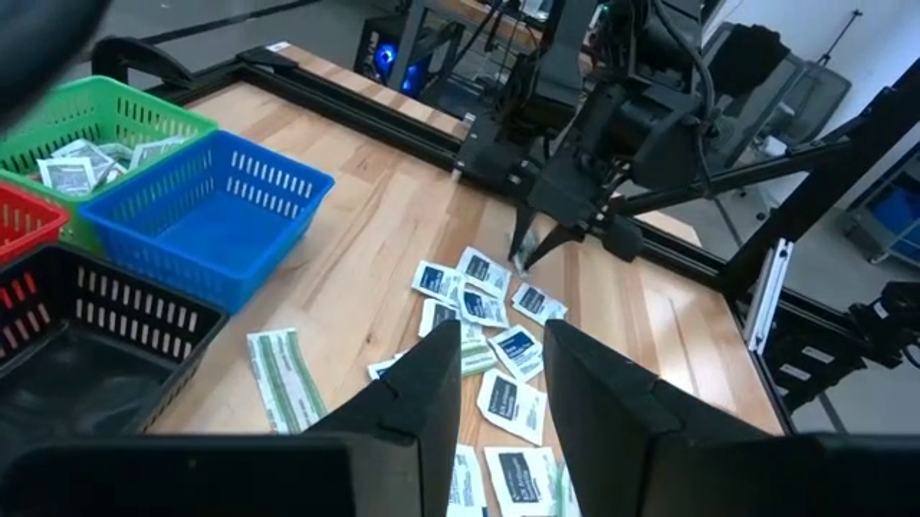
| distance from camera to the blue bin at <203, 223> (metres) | 0.388 |
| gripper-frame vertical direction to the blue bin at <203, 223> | down |
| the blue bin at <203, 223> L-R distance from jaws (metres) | 0.229 to the left |
